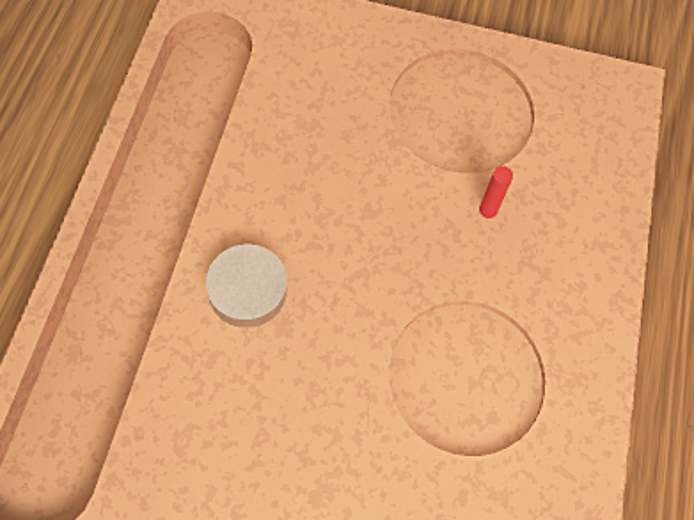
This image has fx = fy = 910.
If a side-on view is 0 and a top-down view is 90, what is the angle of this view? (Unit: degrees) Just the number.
67
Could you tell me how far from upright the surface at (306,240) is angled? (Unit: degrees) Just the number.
90
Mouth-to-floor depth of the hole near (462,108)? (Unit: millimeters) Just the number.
4
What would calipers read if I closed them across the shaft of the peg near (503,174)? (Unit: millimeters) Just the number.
6
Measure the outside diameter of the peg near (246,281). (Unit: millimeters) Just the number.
24
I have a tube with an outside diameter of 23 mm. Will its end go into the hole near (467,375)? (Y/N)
Y.
